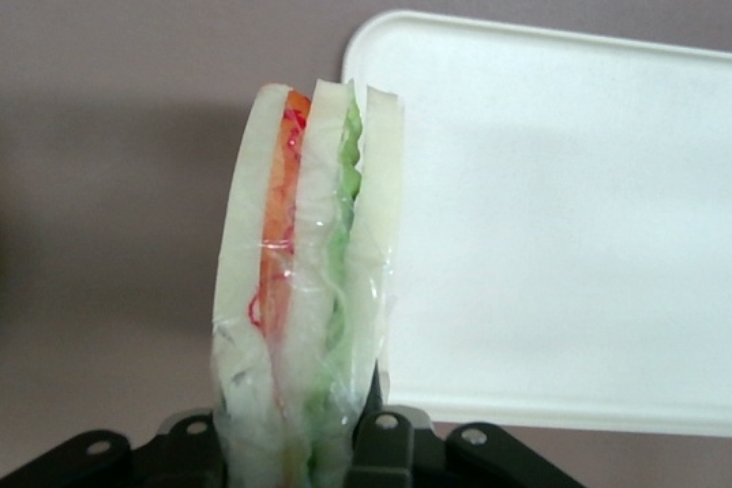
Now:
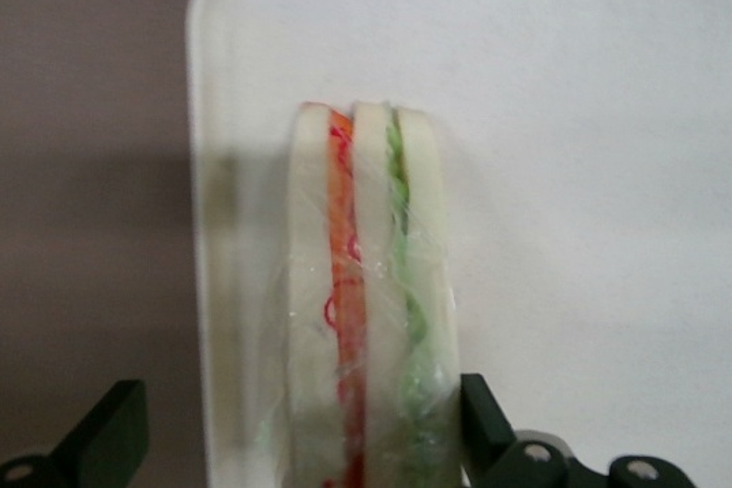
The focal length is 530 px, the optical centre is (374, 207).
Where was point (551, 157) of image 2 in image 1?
[547, 157]
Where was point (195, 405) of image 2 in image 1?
hidden
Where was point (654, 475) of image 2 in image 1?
on the gripper
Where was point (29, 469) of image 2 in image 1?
on the gripper
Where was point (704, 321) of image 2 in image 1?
[624, 259]
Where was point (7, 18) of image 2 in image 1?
[225, 44]
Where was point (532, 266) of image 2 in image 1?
[529, 220]
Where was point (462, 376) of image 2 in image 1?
on the gripper
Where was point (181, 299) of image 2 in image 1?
hidden
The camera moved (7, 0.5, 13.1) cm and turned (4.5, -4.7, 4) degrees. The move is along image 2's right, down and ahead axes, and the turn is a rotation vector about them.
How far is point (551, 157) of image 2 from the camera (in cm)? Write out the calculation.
Same point in image 1: (547, 157)
Lens distortion: small
Without the rotation = (547, 157) rotated by (-4.5, 4.7, -4) degrees = (593, 184)
Disparity in x = 593 - 551 = 42 px
Pixels from centre = 593 - 374 = 219 px
Depth = (focal length × move right - pixels from centre × move ahead) / disparity = (530 × 7 - 219 × 13.1) / 42 = (3710 - 2868.9) / 42 = 841.1 / 42 = 20.0 cm
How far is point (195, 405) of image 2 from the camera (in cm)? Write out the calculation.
Same point in image 1: hidden, so can't triangulate
Depth ≈ 22.7 cm
